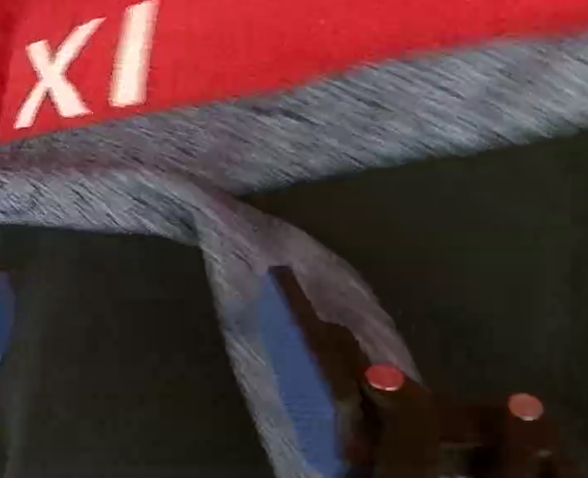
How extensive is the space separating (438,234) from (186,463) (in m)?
0.118

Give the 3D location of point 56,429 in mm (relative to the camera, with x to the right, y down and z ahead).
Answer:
(-98, 89, 203)

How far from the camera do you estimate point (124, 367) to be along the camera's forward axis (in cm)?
19.1

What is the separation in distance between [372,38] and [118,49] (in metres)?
0.118

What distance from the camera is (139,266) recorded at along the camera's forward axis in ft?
0.630

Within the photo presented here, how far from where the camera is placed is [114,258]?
0.645ft

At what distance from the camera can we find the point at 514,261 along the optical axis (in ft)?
0.470

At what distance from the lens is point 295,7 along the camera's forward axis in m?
0.180

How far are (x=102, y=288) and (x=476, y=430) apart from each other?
0.160 m

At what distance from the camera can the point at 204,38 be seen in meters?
0.195

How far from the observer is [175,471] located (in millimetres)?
178

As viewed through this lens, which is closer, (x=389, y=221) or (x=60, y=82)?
(x=389, y=221)

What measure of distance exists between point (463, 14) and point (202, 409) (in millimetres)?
162

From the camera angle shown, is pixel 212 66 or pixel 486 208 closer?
pixel 486 208

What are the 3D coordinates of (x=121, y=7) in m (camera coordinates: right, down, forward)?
(-0.077, -0.108, 0.213)

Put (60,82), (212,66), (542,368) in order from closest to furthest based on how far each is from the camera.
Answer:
(542,368) → (212,66) → (60,82)

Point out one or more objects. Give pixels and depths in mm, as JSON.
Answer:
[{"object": "pants", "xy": [564, 246], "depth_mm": 138}]

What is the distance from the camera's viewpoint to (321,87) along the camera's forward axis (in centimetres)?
16.4
